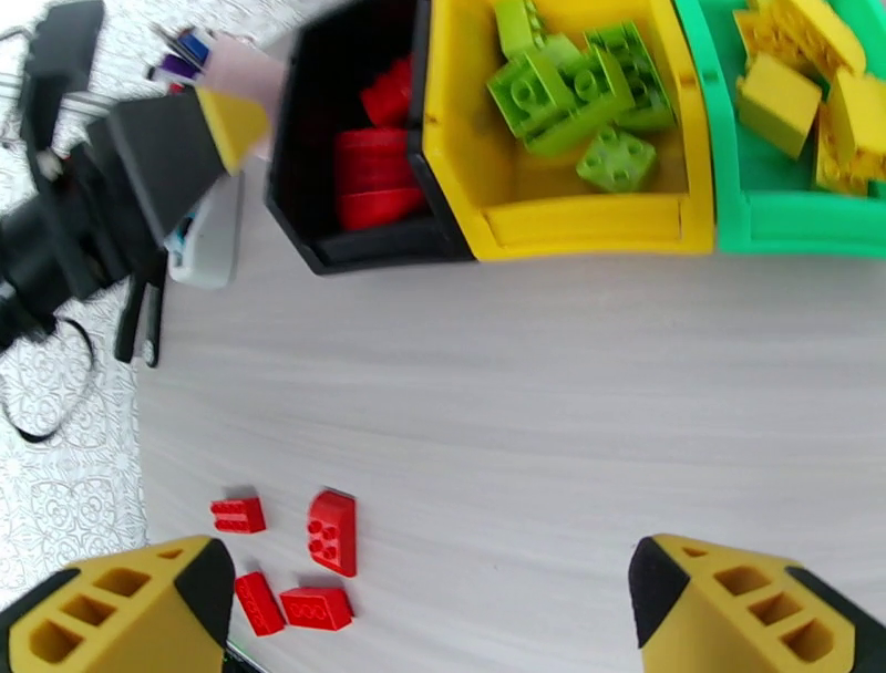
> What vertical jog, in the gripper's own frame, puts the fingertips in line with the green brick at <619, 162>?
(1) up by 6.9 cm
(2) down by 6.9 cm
(1) up by 6.9 cm
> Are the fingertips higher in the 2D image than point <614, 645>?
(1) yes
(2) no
(1) yes
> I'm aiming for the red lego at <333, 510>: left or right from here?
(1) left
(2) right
(1) left
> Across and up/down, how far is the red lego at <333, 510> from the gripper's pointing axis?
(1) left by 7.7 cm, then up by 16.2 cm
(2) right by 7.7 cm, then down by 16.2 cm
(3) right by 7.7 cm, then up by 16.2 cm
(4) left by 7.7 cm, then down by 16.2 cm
(4) left by 7.7 cm, then down by 16.2 cm
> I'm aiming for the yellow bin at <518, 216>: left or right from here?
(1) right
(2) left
(1) right
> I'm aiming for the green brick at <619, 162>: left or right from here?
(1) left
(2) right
(2) right
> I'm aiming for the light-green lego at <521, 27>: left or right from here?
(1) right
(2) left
(1) right
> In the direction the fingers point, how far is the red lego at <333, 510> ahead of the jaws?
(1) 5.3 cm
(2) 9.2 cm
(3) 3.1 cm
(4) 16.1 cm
(4) 16.1 cm
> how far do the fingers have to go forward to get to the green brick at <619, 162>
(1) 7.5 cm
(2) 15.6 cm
(2) 15.6 cm
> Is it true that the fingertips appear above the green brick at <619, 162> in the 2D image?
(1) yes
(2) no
(2) no
